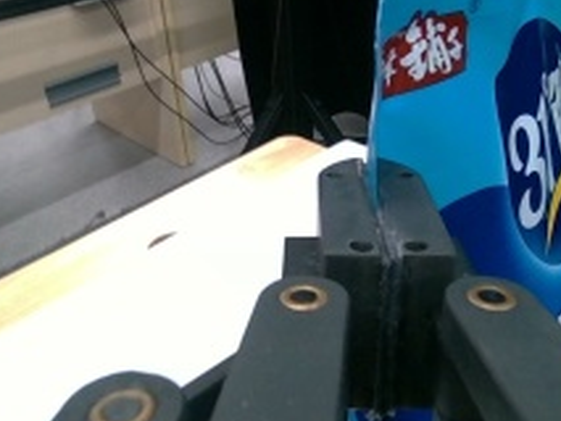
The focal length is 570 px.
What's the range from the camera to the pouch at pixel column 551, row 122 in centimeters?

15.6

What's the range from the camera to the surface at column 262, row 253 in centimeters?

52.9

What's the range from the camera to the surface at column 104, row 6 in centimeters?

149.2

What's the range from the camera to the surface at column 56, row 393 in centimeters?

41.7

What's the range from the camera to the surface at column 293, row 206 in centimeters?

58.6

